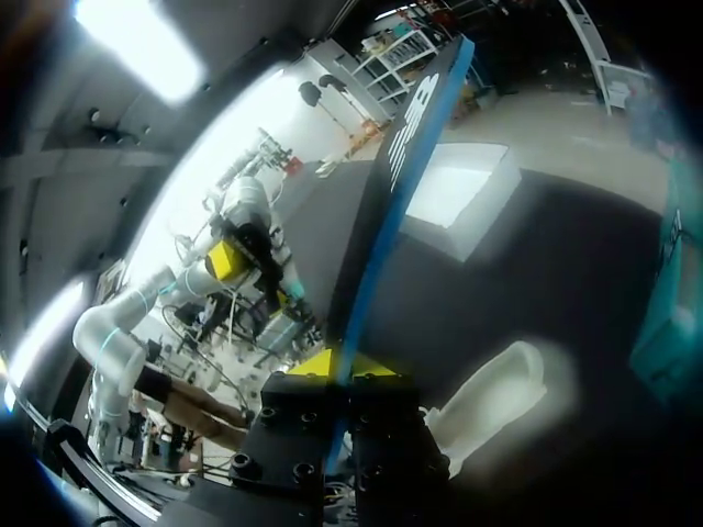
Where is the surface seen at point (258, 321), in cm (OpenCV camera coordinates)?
(-77.7, 50.0, 196.5)

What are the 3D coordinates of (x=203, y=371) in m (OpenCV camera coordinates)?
(-2.595, 1.951, 3.388)

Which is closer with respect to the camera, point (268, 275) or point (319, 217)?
point (268, 275)

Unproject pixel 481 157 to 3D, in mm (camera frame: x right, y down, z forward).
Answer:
(314, -248, 421)

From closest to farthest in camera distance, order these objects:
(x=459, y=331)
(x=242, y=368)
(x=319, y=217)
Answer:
(x=459, y=331) → (x=319, y=217) → (x=242, y=368)

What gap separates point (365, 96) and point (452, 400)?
17.502 ft

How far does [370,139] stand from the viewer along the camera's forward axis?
4.495m

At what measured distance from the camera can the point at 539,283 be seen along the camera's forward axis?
0.286 metres

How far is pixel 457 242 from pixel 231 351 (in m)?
3.390

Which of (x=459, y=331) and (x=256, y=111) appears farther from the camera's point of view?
(x=256, y=111)

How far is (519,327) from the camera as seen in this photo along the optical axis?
0.280 meters

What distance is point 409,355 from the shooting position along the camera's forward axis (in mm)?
402

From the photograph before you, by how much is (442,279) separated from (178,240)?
1.980 meters

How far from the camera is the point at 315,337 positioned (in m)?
1.834

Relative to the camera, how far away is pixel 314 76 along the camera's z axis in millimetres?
3497

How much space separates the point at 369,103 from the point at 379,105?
23.0 centimetres

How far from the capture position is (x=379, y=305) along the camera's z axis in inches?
21.16

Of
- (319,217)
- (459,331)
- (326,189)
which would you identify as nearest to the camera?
(459,331)

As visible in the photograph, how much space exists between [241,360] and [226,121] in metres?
4.051

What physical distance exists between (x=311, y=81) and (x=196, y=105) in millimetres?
2315

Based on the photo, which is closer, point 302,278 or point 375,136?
point 302,278

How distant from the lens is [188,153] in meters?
3.210

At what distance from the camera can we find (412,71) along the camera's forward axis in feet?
8.503
